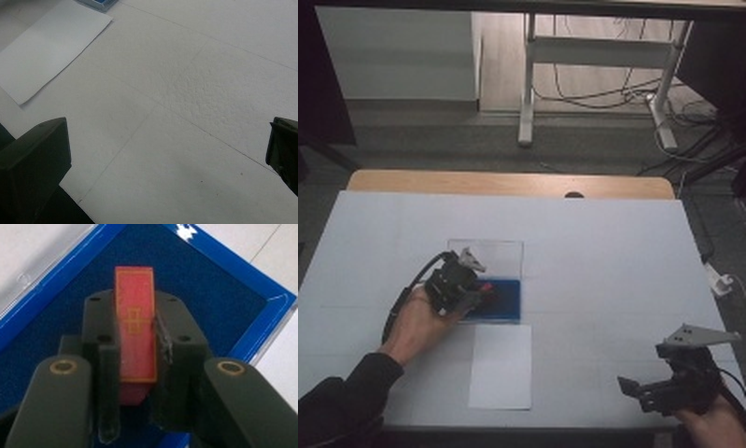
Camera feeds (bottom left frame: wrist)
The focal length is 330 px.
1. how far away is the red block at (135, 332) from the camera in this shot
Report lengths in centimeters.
roughly 10 centimeters
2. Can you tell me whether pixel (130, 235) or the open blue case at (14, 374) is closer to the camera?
the open blue case at (14, 374)
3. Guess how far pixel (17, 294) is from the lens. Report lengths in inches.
roughly 6 inches
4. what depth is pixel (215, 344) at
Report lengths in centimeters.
roughly 13 centimeters
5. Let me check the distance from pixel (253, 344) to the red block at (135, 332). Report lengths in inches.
roughly 2 inches
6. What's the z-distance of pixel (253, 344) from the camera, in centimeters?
roughly 13 centimeters
